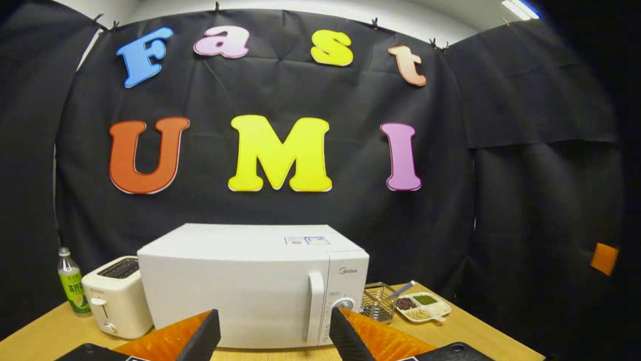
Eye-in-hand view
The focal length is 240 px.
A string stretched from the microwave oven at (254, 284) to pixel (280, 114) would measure 638 millimeters.
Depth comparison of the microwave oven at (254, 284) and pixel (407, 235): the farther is pixel (407, 235).
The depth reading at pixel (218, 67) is 734 millimeters.
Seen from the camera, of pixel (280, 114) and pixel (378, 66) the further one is pixel (378, 66).
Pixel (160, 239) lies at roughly 367 millimeters from the camera.
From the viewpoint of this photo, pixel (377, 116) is 859 millimeters away.
